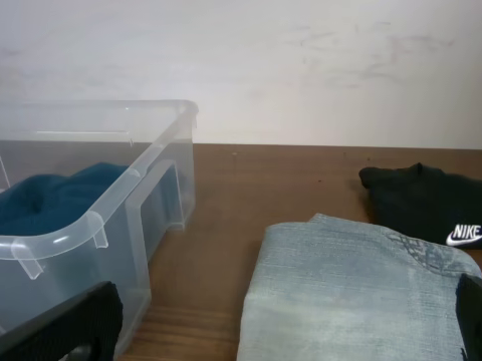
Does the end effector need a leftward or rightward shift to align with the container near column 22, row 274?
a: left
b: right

a

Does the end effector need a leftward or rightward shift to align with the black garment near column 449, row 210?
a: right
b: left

a

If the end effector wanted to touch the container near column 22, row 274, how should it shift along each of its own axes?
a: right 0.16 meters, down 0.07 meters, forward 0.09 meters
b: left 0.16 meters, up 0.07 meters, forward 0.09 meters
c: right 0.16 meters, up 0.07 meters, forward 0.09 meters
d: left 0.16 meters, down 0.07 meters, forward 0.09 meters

d

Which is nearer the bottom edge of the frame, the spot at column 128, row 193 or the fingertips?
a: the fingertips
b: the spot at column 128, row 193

a

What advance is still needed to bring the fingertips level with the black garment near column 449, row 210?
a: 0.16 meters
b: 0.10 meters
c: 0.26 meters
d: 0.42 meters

c

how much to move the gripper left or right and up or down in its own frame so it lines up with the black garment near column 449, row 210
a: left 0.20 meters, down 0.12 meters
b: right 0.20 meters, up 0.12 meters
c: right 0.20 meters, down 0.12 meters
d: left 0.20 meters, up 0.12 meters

c

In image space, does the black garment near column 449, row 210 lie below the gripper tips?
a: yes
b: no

b

